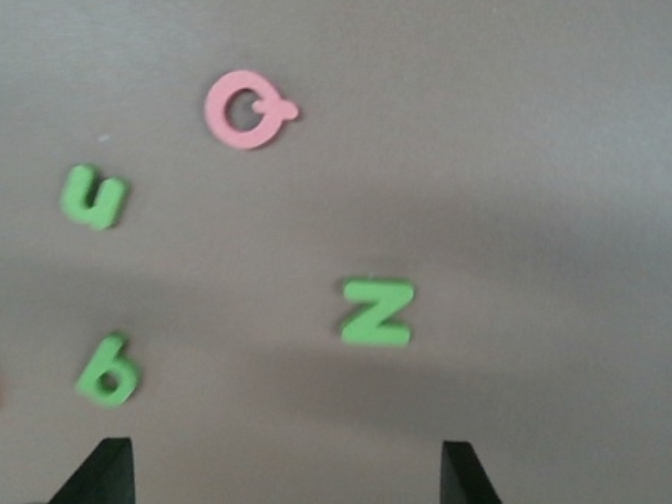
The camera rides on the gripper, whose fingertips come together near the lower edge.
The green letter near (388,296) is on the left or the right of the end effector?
Right

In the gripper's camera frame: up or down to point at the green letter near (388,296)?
Up

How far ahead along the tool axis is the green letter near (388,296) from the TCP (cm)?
11.5 centimeters

